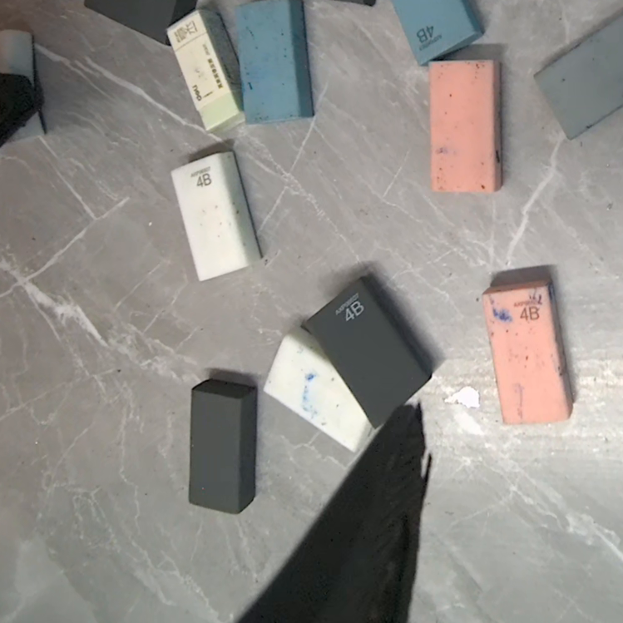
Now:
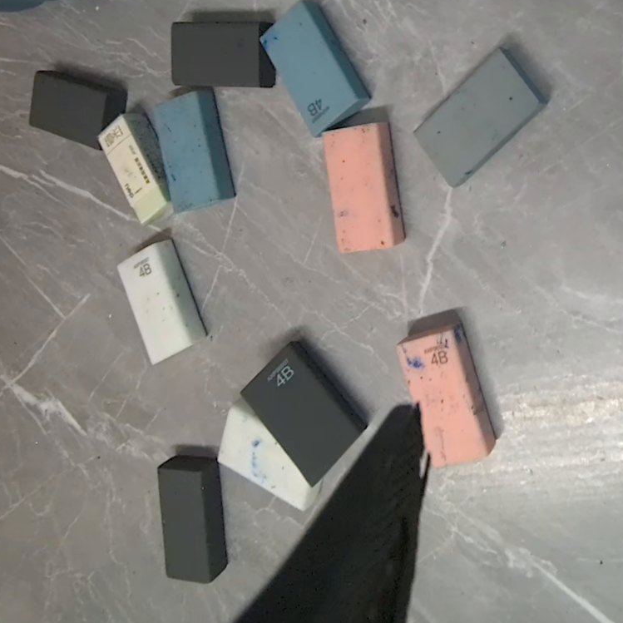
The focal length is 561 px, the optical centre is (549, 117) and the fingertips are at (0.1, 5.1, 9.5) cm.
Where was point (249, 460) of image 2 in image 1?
[300, 393]
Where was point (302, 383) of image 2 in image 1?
[371, 321]
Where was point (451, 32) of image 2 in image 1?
out of view
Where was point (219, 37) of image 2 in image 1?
out of view
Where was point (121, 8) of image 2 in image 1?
out of view
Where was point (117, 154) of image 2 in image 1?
[188, 52]
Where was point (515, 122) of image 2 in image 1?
out of view
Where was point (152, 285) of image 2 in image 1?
[210, 197]
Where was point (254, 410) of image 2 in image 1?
[315, 342]
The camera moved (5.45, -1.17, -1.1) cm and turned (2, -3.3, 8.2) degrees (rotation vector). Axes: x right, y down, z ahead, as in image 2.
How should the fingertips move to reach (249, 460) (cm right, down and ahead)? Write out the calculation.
Match in image 1: (300, 393)
Lens distortion: small
Corrected for the turn = (300, 393) rotated by (-2, 3.3, -8.2) degrees = (376, 442)
Disparity in x = 376 - 249 = 127 px
Pixels from centre = 376 - 549 = -173 px
Depth = (focal length × move right - pixels from centre × move ahead) / disparity = (561 × 5.45 - (-173) × (-1.1)) / 127 = (3057.45 - 190.3) / 127 = 2867.15 / 127 = 22.6 cm
Right of the camera ≈ -12.1 cm
Down from the camera ≈ 12.9 cm
From the fingertips = (right, down, depth) - fingertips = (-12.1, 12.9, 22.6) - (0.1, 5.1, 9.5) = (-12.2, 7.8, 13.1) cm
Would closing now pinch that exact spot? no
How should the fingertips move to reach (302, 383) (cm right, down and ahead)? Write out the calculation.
Match in image 1: (371, 321)
Lens distortion: small
Corrected for the turn = (371, 321) rotated by (-2, 3.3, -8.2) degrees = (436, 361)
Disparity in x = 436 - 302 = 134 px
Pixels from centre = 436 - 549 = -113 px
Depth = (focal length × move right - pixels from centre × move ahead) / disparity = (561 × 5.45 - (-113) × (-1.1)) / 134 = (3057.45 - 124.3) / 134 = 2933.15 / 134 = 21.9 cm
Right of the camera ≈ -9.6 cm
Down from the camera ≈ 9.7 cm
From the fingertips = (right, down, depth) - fingertips = (-9.6, 9.7, 21.9) - (0.1, 5.1, 9.5) = (-9.7, 4.6, 12.4) cm
Would closing now pinch that exact spot? no
